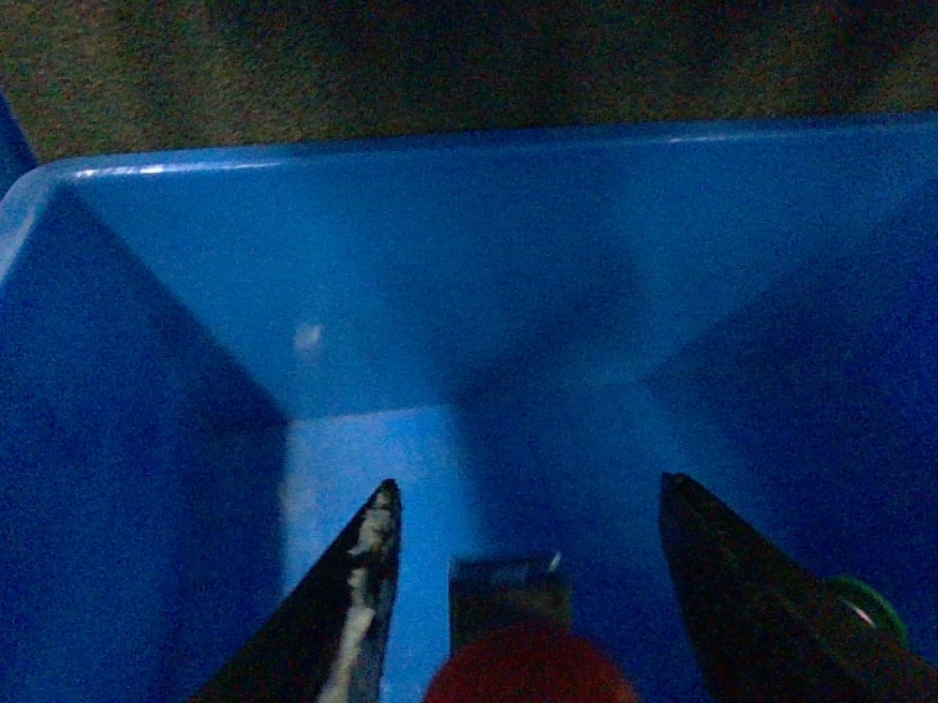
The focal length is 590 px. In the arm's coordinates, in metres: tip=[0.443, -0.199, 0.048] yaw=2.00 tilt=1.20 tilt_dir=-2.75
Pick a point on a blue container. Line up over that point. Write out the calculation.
Blue container: at (522, 322)
Where the gripper would land: (471, 695)
Gap right in the picture ≈ 0.026 m
Gap up in the picture ≈ 0.175 m
Picture right, in the arm's axes = (cos(yaw), sin(yaw)) = (cos(2.00), sin(2.00)) = (-0.416, 0.909)
Picture up, in the arm's axes = (-sin(yaw), cos(yaw)) = (-0.909, -0.416)
Move = gap right × picture right + gap up × picture up = 0.026 × (-0.416, 0.909) + 0.175 × (-0.909, -0.416) = (-0.170, -0.049) m
Goal = tip + move = (0.443, -0.199) + (-0.170, -0.049) = (0.273, -0.248) m
Distance to move = √((-0.170)² + (-0.049)²) = 0.177 m
Lined up already (within 0.02 m)? 0.177 ≥ 0.02, so no
